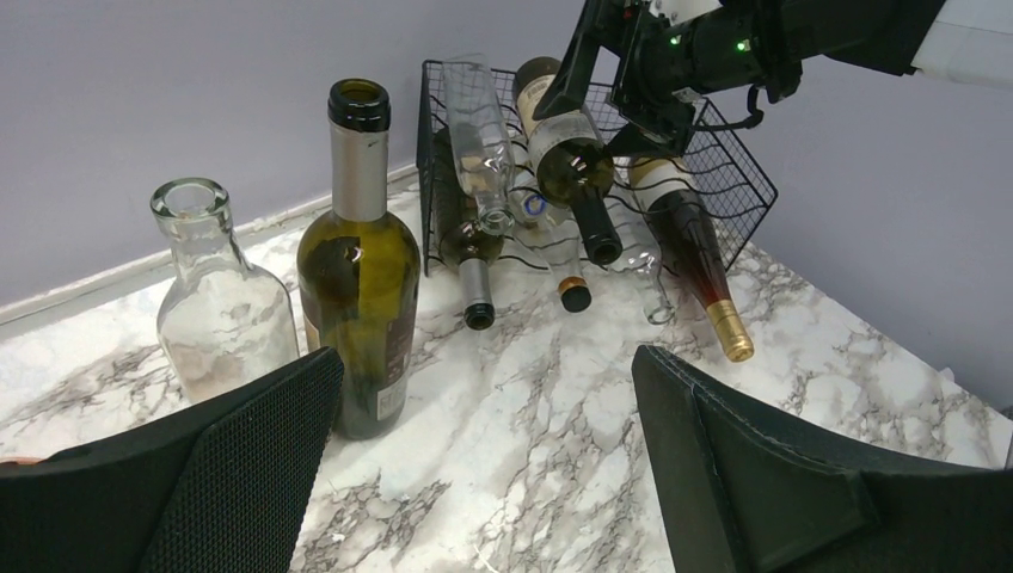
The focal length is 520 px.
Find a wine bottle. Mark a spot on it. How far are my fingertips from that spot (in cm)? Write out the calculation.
Where the fingertips would meet: at (486, 358), depth: about 14.9 cm
Wine bottle: at (680, 221), depth: about 61.9 cm
Ahead = object depth - fingertip depth = 61.9 - 14.9 = 47.0 cm
Right of the fingertips: about 21.0 cm
Down from the fingertips: about -10.4 cm
Straight-line distance = sqrt(ahead^2 + right^2 + down^2) = sqrt(47.0^2 + 21.0^2 + (-10.4)^2) = 52.5 cm
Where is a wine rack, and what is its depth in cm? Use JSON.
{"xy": [708, 160], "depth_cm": 77.0}
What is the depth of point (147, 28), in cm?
38.5
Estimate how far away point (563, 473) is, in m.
0.448
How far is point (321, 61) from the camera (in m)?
0.505
